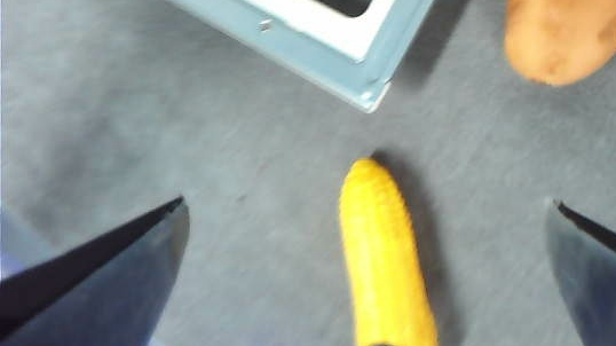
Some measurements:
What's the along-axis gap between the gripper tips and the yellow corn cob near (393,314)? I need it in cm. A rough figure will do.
I'd say 11 centimeters.
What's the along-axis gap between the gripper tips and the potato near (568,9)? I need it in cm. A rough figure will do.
I'd say 14 centimeters.
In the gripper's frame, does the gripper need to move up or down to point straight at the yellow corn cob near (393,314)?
Move down.
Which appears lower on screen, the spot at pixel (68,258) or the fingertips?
In the photo, the spot at pixel (68,258) appears lower than the fingertips.
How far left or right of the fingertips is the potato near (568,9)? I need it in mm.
Approximately 96 millimeters to the right.
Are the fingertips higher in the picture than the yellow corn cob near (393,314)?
Yes.
